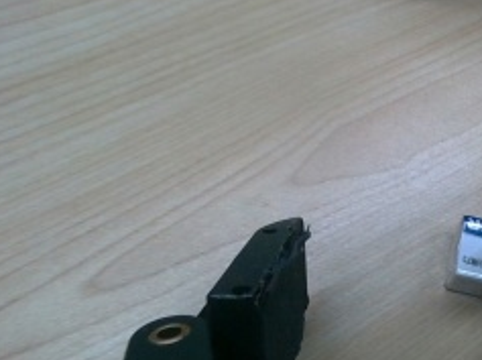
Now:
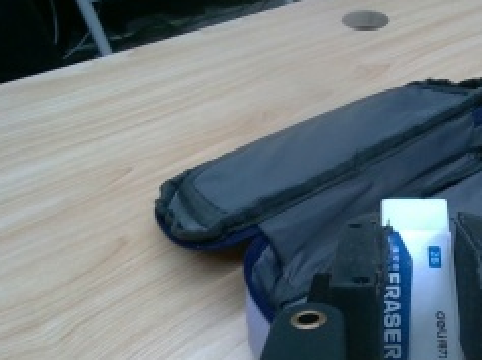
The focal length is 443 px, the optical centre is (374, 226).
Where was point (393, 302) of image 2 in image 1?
moved
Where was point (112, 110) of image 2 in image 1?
out of view
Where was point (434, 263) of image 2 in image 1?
moved
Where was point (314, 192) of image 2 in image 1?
out of view
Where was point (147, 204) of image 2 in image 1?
out of view
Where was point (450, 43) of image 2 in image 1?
out of view
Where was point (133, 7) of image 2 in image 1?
out of view
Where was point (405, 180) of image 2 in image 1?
out of view
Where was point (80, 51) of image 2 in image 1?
out of view
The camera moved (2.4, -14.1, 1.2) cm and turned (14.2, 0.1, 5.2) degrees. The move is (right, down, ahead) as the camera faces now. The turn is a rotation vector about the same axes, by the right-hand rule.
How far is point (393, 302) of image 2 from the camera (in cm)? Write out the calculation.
Same point in image 1: it moved, so can't triangulate
Depth: about 10.2 cm
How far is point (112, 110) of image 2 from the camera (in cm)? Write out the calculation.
Same point in image 1: out of view, so can't triangulate
Depth: about 34.8 cm
